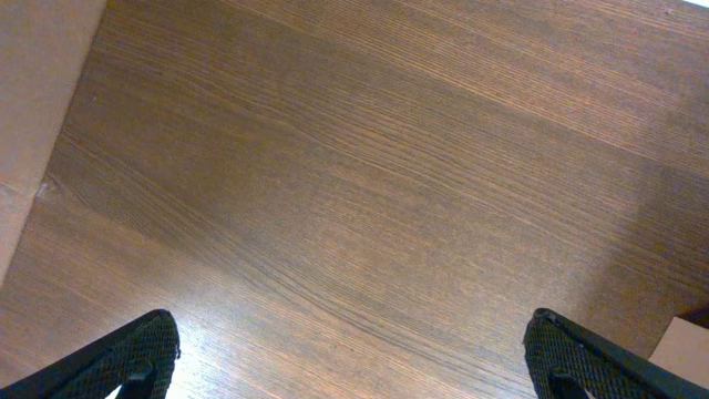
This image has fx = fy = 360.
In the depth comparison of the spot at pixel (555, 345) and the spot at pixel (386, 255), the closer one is the spot at pixel (555, 345).
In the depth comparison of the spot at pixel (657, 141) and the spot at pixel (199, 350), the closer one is the spot at pixel (657, 141).
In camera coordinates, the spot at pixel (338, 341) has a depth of 37.5 centimeters.
